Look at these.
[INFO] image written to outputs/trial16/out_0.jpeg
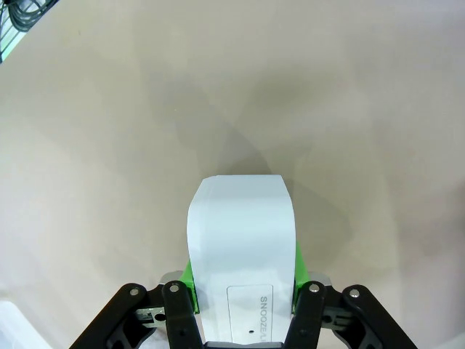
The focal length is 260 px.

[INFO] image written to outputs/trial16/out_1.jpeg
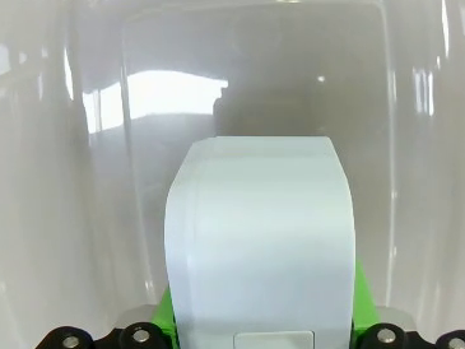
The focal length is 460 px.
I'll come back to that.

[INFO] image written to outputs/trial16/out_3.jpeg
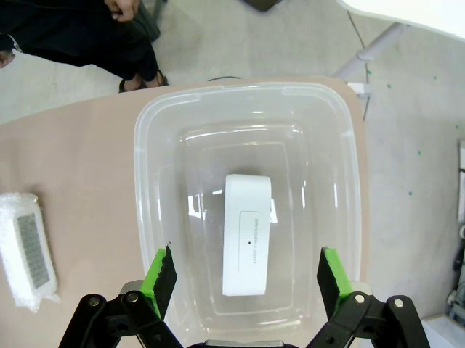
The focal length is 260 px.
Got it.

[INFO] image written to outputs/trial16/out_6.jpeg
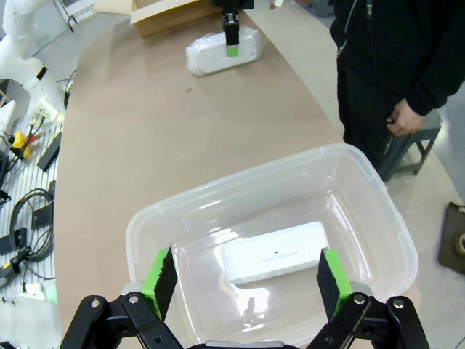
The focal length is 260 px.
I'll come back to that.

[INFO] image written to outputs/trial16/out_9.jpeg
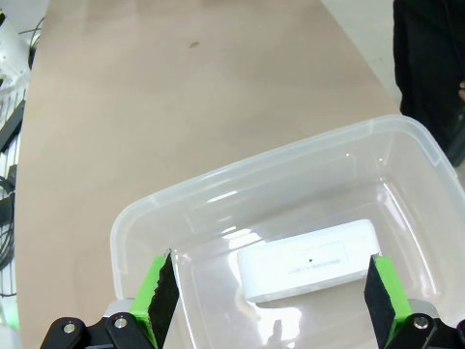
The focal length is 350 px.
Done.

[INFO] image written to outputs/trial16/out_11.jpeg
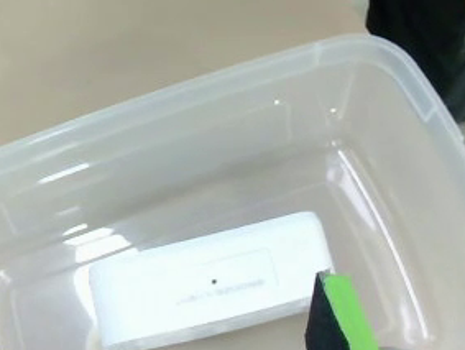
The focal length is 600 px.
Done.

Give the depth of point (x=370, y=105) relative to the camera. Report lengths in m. That's 0.377m.
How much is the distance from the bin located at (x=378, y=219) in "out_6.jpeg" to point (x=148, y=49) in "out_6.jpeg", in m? About 0.735m, straight-line.
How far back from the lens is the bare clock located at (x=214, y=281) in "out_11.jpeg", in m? Roughly 0.315m.
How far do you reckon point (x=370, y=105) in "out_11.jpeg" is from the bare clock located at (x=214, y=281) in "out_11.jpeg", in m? That's roughly 0.153m.
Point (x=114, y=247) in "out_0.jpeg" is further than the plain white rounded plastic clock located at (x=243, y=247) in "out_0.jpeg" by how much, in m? Something like 0.106m.
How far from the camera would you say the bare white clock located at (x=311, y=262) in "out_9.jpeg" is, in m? Depth: 0.303m.
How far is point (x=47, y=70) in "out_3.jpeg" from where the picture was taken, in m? It's 1.186m away.
